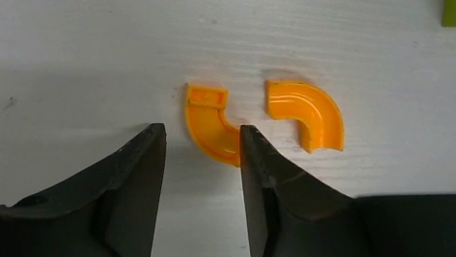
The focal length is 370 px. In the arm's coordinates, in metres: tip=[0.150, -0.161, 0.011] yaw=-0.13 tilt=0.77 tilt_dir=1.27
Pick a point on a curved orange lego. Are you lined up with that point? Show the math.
Curved orange lego: at (299, 100)
Spot straight below the gripper: (205, 129)
Gap right in the picture ≈ 0.040 m
Gap up in the picture ≈ 0.011 m
Picture right, in the arm's axes = (cos(yaw), sin(yaw)) = (cos(-0.13), sin(-0.13)) = (0.992, -0.130)
Picture up, in the arm's axes = (-sin(yaw), cos(yaw)) = (0.130, 0.992)
Move = gap right · picture right + gap up · picture up = 0.040 · (0.992, -0.130) + 0.011 · (0.130, 0.992) = (0.041, 0.006) m
Target = tip + move = (0.150, -0.161) + (0.041, 0.006) = (0.191, -0.155) m
Length of the move = √(0.041² + 0.006²) = 0.041 m
Lined up (within 0.02 m)? 0.041 ≥ 0.02, so no
